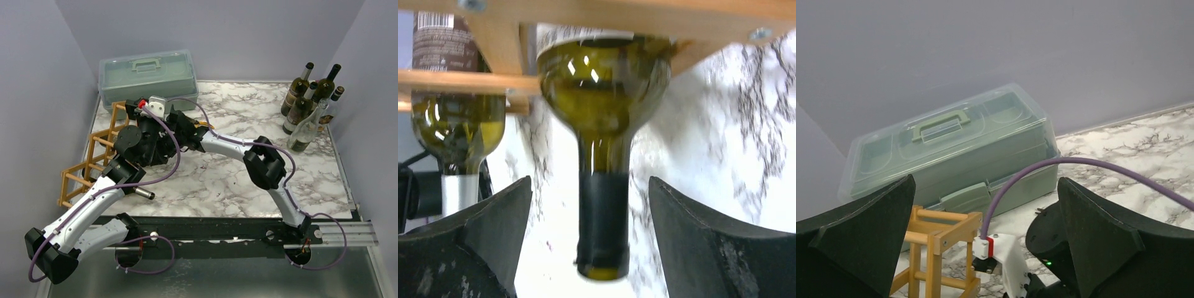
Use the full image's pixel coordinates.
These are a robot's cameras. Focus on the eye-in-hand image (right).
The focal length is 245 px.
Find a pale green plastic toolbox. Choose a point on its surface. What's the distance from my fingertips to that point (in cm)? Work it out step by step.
Where the fingertips would meet: pixel (986, 182), depth ≈ 14.9 cm
Pale green plastic toolbox: pixel (951, 149), depth ≈ 44.1 cm
Ahead = object depth - fingertip depth = 44.1 - 14.9 = 29.2 cm
Right of the fingertips ≈ -7.5 cm
Down from the fingertips ≈ -2.4 cm
Total distance = sqrt(ahead^2 + right^2 + down^2) = sqrt(29.2^2 + (-7.5)^2 + (-2.4)^2) = 30.2 cm
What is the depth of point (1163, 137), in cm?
63.0
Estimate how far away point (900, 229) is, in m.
0.13
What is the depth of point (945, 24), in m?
0.51
